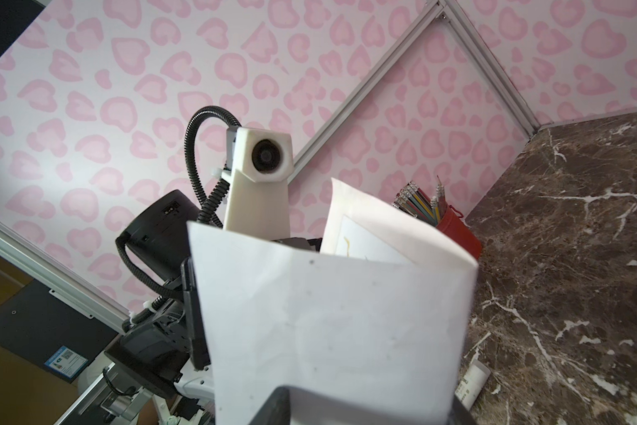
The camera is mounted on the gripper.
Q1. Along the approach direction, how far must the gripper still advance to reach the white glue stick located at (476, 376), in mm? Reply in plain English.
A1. The white glue stick located at (476, 376): 188 millimetres.

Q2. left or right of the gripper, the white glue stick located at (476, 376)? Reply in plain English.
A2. I'd say right.

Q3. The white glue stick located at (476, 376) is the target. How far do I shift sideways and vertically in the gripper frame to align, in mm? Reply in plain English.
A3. The gripper should go 164 millimetres right and 270 millimetres down.

